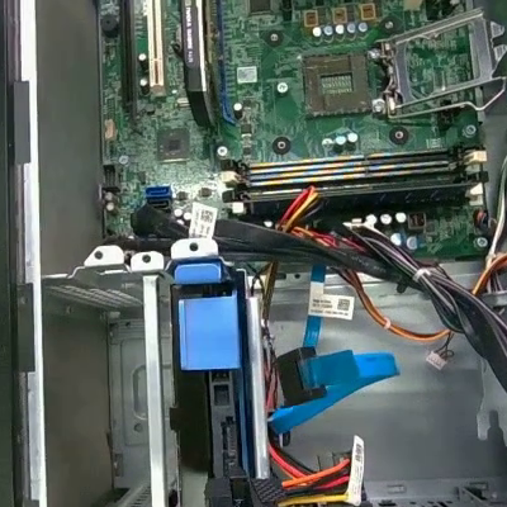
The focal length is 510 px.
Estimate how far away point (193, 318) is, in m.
0.184
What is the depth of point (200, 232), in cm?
25.7
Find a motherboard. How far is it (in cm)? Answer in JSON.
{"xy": [241, 104], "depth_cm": 33.1}
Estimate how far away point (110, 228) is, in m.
0.329
